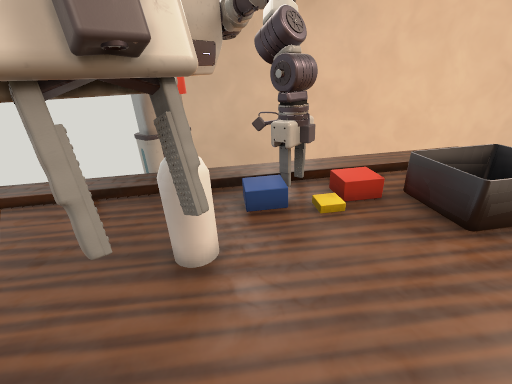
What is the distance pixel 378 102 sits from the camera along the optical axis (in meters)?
2.568

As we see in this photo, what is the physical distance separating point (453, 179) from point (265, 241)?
0.330 metres

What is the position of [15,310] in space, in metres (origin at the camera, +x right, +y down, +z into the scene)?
(-0.291, 0.144, 0.308)

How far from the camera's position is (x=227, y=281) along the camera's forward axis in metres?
0.335

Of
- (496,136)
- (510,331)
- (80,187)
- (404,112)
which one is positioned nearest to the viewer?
(80,187)

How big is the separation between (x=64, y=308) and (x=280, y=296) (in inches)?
10.29

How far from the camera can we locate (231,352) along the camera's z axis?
248 millimetres

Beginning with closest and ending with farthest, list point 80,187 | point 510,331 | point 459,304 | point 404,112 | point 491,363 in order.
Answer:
point 80,187 < point 491,363 < point 510,331 < point 459,304 < point 404,112

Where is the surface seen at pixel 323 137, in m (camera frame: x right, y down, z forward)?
(0.701, -0.566, 2.641)

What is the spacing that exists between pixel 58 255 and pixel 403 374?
0.483 metres

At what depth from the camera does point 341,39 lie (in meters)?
2.293

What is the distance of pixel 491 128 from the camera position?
2852 mm

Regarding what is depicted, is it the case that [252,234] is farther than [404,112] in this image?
No

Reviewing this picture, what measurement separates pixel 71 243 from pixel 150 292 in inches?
8.48

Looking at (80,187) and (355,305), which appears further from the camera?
(355,305)

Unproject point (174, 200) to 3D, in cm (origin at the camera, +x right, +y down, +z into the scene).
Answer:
(-10.2, 1.1, 32.0)

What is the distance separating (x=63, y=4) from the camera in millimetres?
102

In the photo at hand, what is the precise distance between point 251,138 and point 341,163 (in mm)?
1952

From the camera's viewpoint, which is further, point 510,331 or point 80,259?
point 80,259

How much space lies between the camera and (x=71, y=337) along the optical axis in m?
0.271

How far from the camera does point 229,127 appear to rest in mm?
2477

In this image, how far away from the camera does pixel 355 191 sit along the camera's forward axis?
0.518m

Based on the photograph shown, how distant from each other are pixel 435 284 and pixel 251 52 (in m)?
2.364
